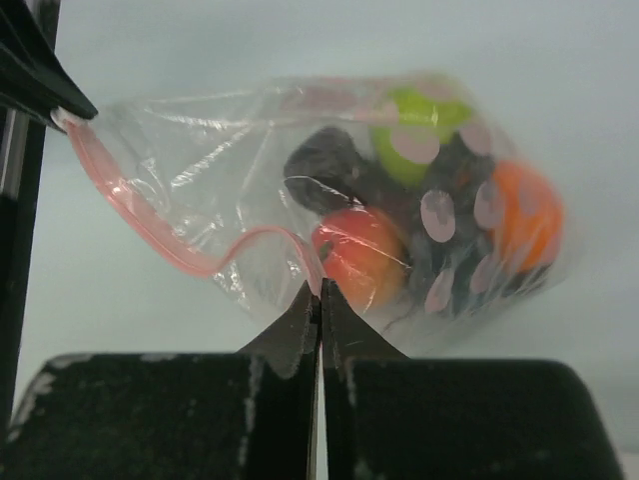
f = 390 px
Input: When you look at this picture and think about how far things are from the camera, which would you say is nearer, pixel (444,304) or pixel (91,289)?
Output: Going with pixel (444,304).
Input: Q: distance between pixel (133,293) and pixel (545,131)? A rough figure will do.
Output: Roughly 394 mm.
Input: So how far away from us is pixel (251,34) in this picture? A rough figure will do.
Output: Approximately 438 mm.
